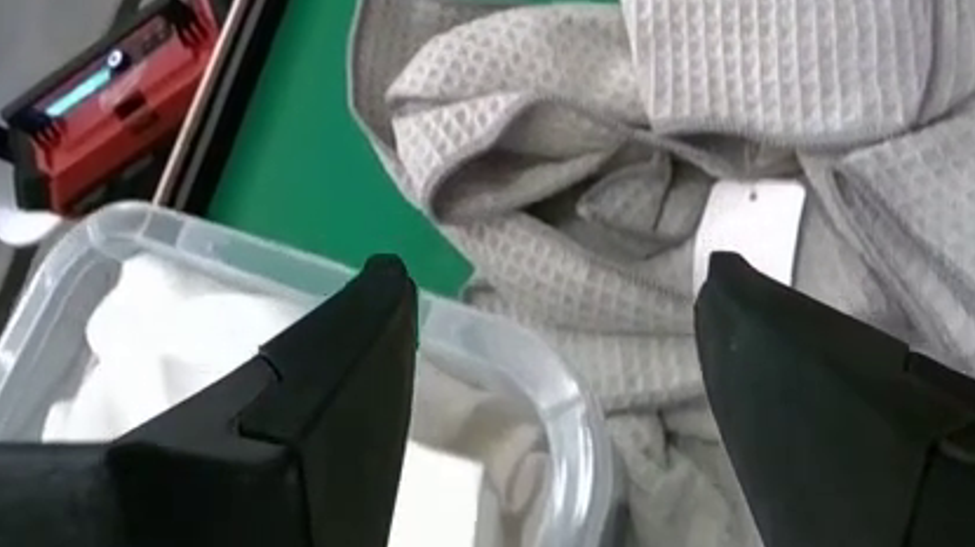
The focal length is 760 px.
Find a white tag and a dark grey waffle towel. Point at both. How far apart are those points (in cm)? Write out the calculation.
White tag: pixel (750, 217), depth ≈ 28.1 cm
Dark grey waffle towel: pixel (802, 45), depth ≈ 28.0 cm
Gap across the image ≈ 6.6 cm
Depth gap = 28.1 - 28.0 = 0.1 cm
Distance = √(gap across the image² + depth gap²) = √(6.6² + 0.1²) = 6.6 cm
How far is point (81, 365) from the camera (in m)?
0.244
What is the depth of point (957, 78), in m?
0.268
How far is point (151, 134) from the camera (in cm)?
123.7
